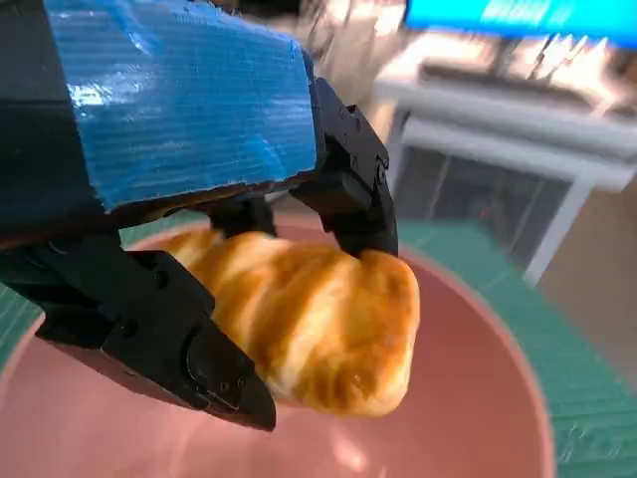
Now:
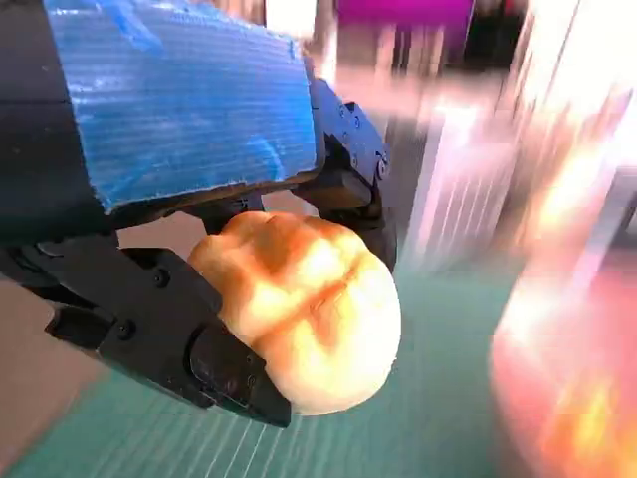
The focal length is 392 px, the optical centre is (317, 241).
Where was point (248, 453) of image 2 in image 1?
out of view
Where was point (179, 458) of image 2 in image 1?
out of view
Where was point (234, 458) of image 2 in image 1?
out of view
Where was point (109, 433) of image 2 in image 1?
out of view
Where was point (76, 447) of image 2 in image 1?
out of view
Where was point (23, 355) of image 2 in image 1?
out of view
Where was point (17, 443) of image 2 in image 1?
out of view
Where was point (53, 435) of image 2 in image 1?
out of view
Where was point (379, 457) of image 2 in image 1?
out of view
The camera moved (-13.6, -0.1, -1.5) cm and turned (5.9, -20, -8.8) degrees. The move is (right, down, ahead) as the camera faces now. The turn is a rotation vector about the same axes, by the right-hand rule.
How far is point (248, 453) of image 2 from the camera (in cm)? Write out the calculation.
Match in image 1: out of view, so can't triangulate
Depth by eye ≈ 21.5 cm
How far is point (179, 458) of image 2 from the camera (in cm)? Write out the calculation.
Match in image 1: out of view, so can't triangulate
Depth by eye ≈ 21.0 cm
